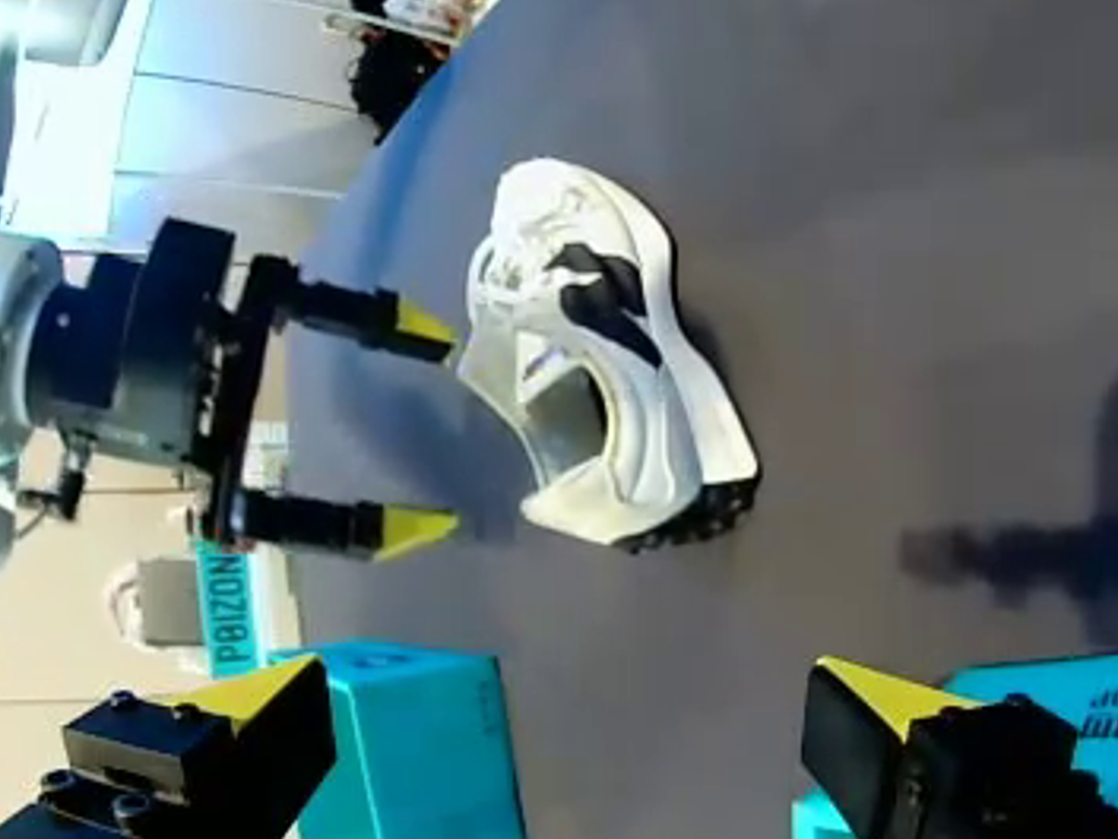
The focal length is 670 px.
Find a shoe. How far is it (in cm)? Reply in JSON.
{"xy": [597, 359], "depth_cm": 34.3}
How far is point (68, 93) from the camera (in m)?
1.409
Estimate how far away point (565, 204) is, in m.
0.416
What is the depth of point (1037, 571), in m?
0.234
